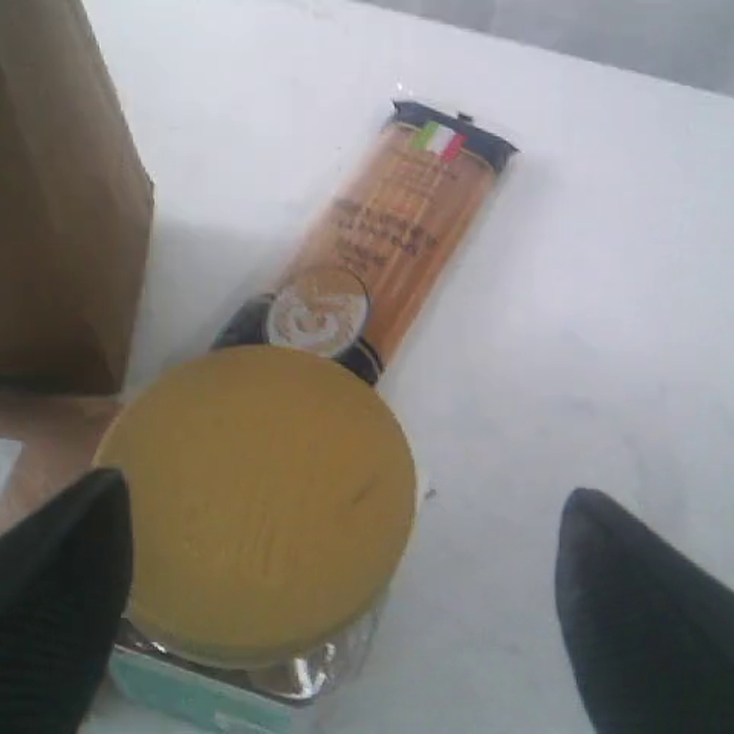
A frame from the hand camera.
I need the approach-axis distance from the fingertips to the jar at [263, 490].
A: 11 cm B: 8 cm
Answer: B
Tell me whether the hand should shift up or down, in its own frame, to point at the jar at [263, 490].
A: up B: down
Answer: B
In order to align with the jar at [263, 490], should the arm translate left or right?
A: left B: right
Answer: A
